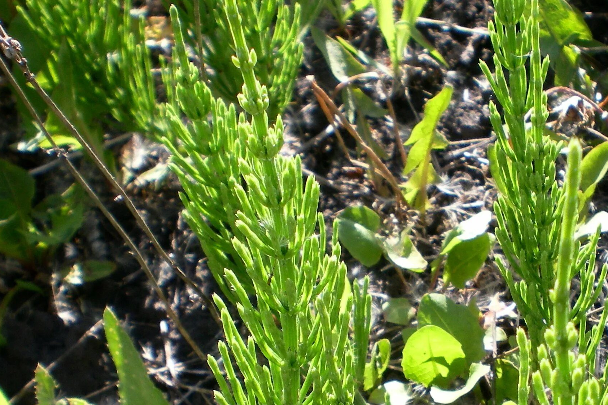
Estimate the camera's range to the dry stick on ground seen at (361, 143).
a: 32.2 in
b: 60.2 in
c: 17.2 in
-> c
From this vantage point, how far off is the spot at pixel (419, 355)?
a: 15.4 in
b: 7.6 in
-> a
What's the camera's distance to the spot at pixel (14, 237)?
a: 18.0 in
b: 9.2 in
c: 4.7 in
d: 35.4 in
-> a
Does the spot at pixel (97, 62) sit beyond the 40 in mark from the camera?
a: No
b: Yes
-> a
